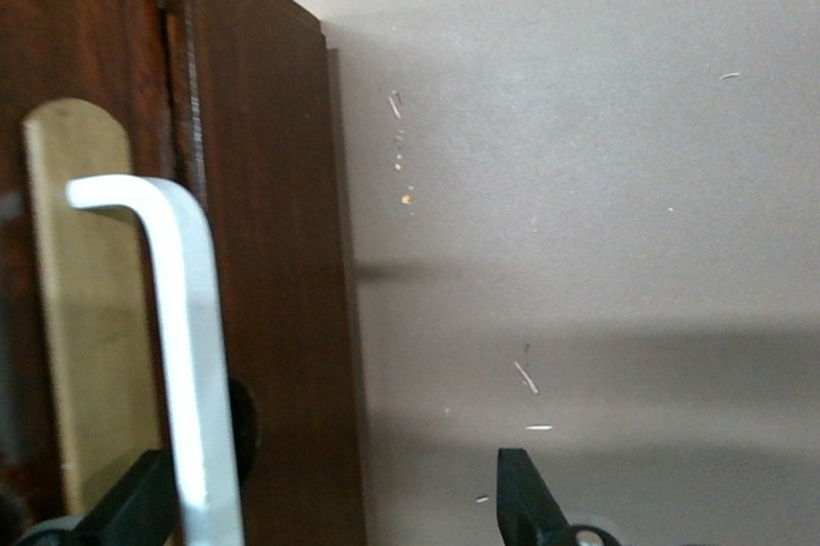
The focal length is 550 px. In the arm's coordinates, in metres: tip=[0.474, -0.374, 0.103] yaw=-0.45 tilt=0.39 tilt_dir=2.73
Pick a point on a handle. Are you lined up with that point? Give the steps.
Handle: at (173, 219)
Spot straight below the gripper: (436, 360)
Offset right in the picture ≈ -0.017 m
Offset up in the picture ≈ 0.075 m
Picture right, in the arm's axes = (cos(yaw), sin(yaw)) = (cos(-0.45), sin(-0.45)) = (0.900, -0.435)
Picture up, in the arm's axes = (-sin(yaw), cos(yaw)) = (0.435, 0.900)
Move = offset right * picture right + offset up * picture up = -0.017 * (0.900, -0.435) + 0.075 * (0.435, 0.900) = (0.017, 0.075) m
Target = tip + move = (0.474, -0.374) + (0.017, 0.075) = (0.491, -0.299) m
Distance to move = sqrt(0.017^2 + 0.075^2) = 0.077 m
Lined up (within 0.02 m)? 0.077 >= 0.02, so no
